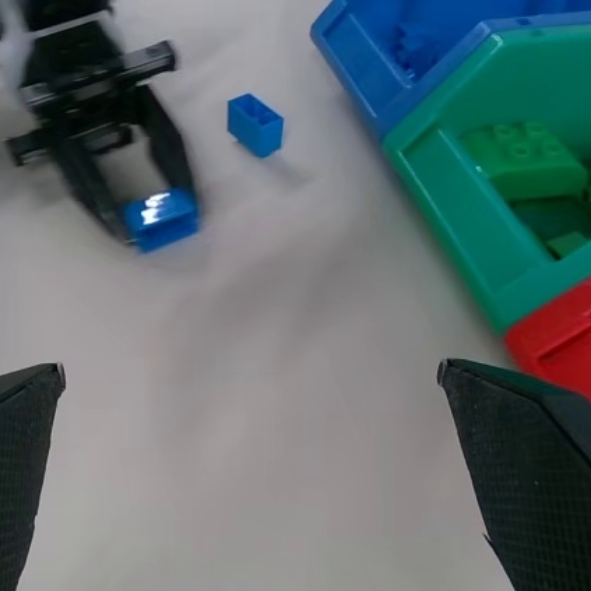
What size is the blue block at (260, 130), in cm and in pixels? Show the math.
Actual size: about 3.7 cm
Endpoints: (228, 106), (280, 145)
Apparent size = sqrt((280 - 228)^2 + (145 - 106)^2) = 65 px
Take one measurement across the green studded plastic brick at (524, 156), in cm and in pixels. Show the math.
Actual size: about 3.6 cm
Endpoints: (521, 124), (528, 199)
Apparent size = sqrt((528 - 521)^2 + (199 - 124)^2) = 75 px
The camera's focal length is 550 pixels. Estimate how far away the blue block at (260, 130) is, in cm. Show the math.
Depth = focal length * actual size / apparent size = 550 * 3.7 / 65 = 31.3 cm
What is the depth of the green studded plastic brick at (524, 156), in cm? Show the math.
Depth = focal length * actual size / apparent size = 550 * 3.6 / 75 = 26.4 cm
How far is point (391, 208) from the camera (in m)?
0.296
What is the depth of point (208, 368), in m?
0.237
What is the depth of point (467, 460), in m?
0.096
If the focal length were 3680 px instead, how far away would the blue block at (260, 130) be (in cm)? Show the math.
Depth = focal length * actual size / apparent size = 3680 * 3.7 / 65 = 209.5 cm
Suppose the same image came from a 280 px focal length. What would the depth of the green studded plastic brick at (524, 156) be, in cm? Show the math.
Depth = focal length * actual size / apparent size = 280 * 3.6 / 75 = 13.4 cm
